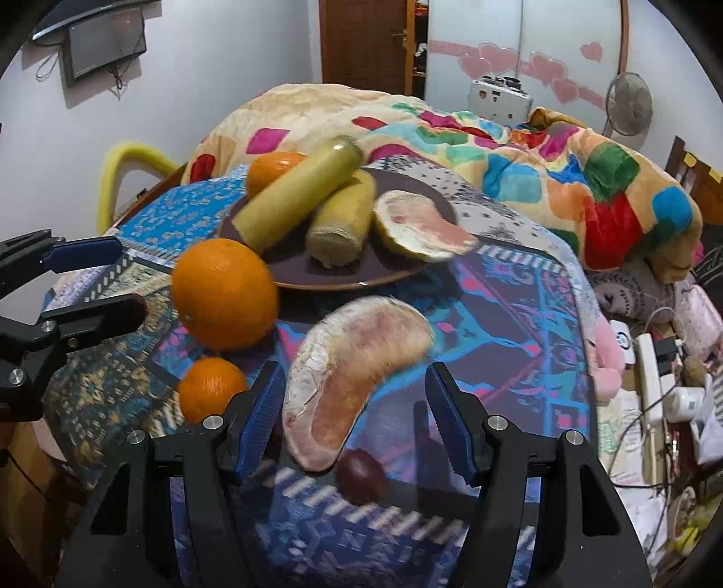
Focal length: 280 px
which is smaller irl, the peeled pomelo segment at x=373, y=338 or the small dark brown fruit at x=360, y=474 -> The small dark brown fruit
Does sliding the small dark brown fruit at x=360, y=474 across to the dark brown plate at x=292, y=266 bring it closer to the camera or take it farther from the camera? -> Farther
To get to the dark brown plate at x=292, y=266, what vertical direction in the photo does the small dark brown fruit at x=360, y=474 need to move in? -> Up
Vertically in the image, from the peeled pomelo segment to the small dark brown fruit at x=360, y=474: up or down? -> Down
